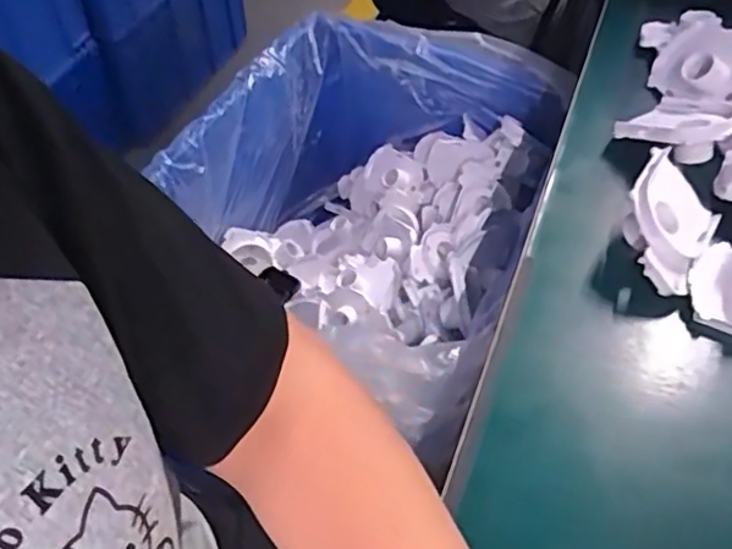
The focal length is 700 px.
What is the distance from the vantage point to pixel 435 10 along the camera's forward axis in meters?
1.20

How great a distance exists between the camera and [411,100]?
899 millimetres

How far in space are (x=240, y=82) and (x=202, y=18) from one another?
0.84m

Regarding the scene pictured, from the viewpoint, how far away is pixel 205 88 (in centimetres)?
163.5

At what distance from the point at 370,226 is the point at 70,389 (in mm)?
689

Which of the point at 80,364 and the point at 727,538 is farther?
the point at 727,538

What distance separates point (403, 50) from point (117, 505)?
2.363ft

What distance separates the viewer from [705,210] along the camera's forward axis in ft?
1.62

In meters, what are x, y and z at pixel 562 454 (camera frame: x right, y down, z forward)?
(0.114, 0.104, 0.407)

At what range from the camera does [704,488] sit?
0.39m

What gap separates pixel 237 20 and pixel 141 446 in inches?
61.06

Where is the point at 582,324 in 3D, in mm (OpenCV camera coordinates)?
(141, 33, 460)

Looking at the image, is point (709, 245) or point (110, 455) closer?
point (110, 455)

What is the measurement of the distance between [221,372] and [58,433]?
0.08m

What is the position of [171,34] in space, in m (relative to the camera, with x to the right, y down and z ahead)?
(-0.418, -0.516, 1.515)

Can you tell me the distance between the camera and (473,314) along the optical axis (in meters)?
0.67

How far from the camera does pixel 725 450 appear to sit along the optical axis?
40.0 centimetres

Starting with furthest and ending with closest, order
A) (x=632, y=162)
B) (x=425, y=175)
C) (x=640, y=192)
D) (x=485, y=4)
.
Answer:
(x=485, y=4), (x=425, y=175), (x=632, y=162), (x=640, y=192)

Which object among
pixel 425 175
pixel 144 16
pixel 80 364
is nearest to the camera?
pixel 80 364

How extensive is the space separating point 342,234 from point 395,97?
0.628 ft

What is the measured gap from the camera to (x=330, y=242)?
956mm

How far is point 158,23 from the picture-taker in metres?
1.48

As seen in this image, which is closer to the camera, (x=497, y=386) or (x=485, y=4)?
(x=497, y=386)
